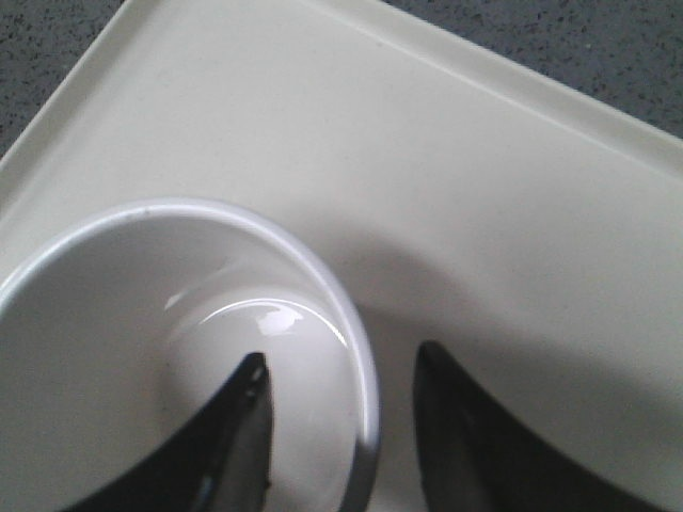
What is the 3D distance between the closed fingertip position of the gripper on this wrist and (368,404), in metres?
0.023

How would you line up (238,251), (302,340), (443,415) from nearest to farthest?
1. (443,415)
2. (238,251)
3. (302,340)

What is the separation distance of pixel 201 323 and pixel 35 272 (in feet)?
0.266

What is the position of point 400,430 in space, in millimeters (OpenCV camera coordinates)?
(18, 62, 174)

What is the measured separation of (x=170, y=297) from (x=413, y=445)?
9.2 centimetres

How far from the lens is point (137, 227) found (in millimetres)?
121

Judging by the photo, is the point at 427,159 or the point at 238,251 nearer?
the point at 238,251

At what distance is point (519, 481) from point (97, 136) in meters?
0.213

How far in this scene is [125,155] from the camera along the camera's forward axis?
0.216 m

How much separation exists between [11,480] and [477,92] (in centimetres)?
18.8

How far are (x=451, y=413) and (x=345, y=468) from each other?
9.9 centimetres

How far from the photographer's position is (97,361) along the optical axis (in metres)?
0.148

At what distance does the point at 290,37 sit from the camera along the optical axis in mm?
219

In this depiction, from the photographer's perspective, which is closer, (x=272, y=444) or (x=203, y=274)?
(x=272, y=444)

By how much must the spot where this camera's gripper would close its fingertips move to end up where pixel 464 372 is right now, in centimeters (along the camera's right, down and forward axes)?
(2.2, -0.8, -1.8)

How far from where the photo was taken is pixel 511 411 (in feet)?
0.561

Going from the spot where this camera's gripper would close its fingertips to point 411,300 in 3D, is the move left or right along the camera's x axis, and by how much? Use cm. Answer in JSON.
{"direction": "right", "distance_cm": 2.3}

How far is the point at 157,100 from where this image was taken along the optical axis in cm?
22.1

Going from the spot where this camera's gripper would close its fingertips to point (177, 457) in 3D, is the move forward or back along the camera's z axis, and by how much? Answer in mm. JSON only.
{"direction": "back", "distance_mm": 43}

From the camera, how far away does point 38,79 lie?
0.234 m

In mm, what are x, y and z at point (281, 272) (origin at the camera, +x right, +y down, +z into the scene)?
(-20, 9, 162)

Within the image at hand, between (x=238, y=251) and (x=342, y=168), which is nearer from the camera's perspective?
(x=238, y=251)

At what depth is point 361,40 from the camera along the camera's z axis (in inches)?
8.44

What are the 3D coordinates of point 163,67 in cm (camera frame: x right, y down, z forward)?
(-7.7, -7.6, 22.5)

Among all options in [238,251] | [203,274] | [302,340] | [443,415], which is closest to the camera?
[443,415]

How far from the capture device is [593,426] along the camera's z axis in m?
0.166

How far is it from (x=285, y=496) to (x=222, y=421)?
105 millimetres
